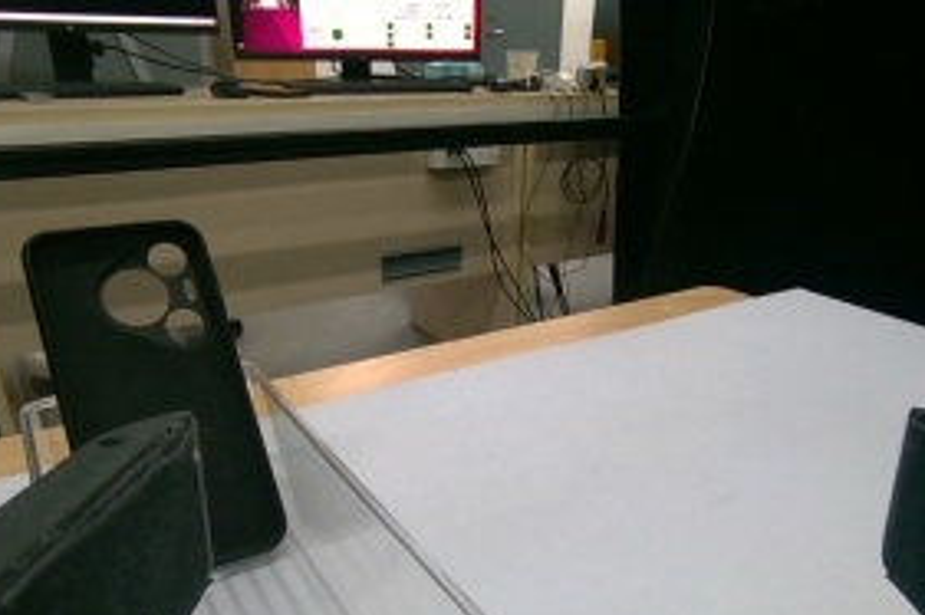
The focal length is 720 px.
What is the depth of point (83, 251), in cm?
32.8
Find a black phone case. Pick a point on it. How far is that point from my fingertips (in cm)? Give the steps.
Where the fingertips would meet: pixel (530, 442), depth ≈ 11.4 cm
Black phone case: pixel (156, 379), depth ≈ 32.5 cm
Forward = object depth - fingertip depth = 32.5 - 11.4 = 21.1 cm
Right of the fingertips ≈ -15.2 cm
Down from the fingertips ≈ -1.4 cm
Straight-line distance = √(forward² + right² + down²) = √(21.1² + (-15.2)² + (-1.4)²) = 26.0 cm
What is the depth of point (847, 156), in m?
1.220
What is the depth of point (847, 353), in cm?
56.0
